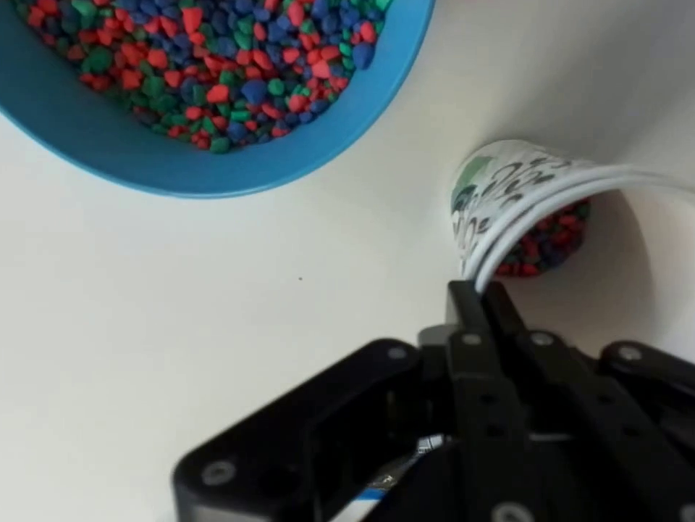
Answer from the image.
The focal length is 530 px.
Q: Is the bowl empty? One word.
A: No
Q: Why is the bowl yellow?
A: It isn't; the bowl is blue
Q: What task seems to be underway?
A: Handling a cup of colored pebbles
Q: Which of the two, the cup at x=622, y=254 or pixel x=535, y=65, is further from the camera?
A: pixel x=535, y=65
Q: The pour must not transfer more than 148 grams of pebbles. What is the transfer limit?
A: 148 grams
